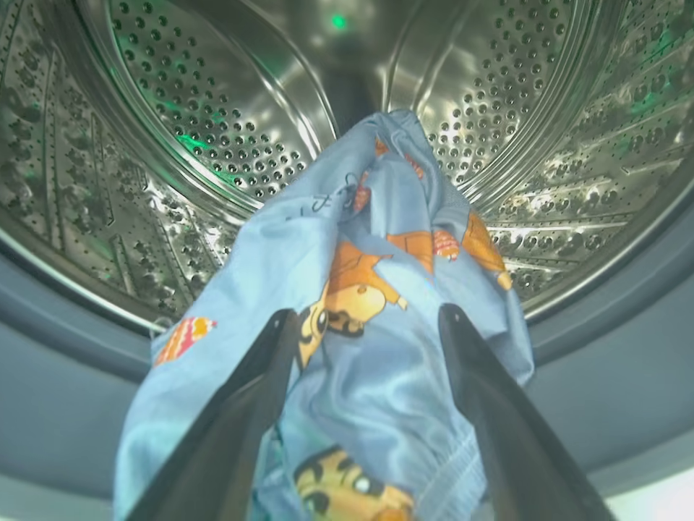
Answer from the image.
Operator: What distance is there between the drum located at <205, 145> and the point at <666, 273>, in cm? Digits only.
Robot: 40.3
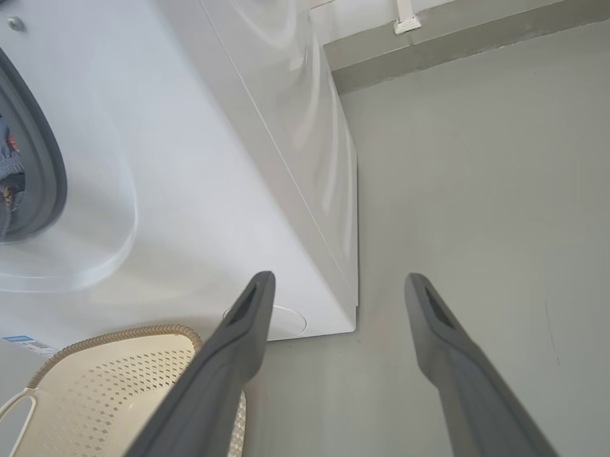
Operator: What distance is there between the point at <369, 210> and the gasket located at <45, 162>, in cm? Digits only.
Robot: 40.0
